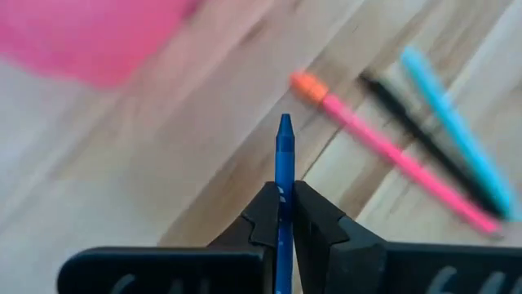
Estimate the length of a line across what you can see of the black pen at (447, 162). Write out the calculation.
Physical span ≈ 14.3 cm
Edge pixels: (362, 72), (499, 216)
Span in the image = √((499 - 362)² + (216 - 72)²) = 199 px
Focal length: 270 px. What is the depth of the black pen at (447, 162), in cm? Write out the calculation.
Depth = focal length × physical span / span in the image = 270 × 14.3 / 199 = 19.4 cm
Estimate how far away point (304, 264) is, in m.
0.08
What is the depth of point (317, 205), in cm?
8.3
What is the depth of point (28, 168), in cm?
14.4
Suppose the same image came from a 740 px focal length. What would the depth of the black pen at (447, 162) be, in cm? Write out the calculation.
Depth = focal length × physical span / span in the image = 740 × 14.3 / 199 = 53.2 cm
